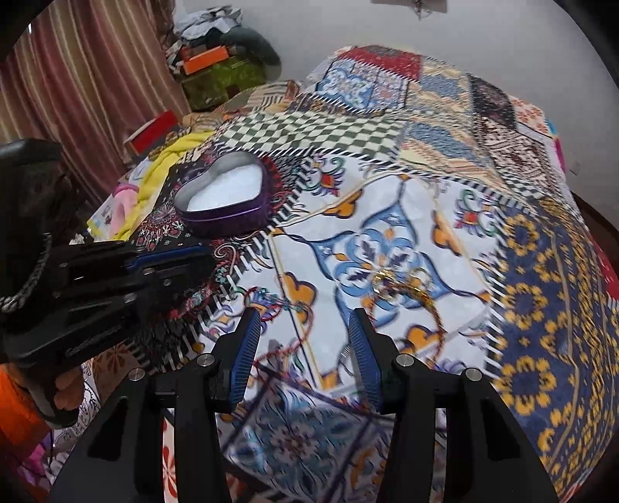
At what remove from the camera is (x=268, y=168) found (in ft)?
0.847

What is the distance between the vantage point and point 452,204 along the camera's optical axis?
0.173 m

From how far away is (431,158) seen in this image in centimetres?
21.1

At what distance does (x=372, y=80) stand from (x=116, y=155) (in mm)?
1623

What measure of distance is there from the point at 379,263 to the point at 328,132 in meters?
0.168

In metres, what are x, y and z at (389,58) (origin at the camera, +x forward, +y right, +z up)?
(0.469, 0.247, 0.559)

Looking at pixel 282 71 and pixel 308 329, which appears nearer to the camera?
pixel 308 329

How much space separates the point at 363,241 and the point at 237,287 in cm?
10.5

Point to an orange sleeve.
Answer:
(19,409)

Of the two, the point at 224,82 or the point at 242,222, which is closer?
the point at 242,222

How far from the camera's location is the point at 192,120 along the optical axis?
801 mm

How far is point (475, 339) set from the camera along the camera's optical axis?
0.122 metres

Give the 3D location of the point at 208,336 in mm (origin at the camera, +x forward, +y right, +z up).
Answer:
(155, -66, -58)

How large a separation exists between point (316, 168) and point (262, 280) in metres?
0.124

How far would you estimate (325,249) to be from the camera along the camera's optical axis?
0.624 feet

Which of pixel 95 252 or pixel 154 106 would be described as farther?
pixel 154 106

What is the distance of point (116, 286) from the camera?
0.316ft

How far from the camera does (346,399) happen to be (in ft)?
0.407
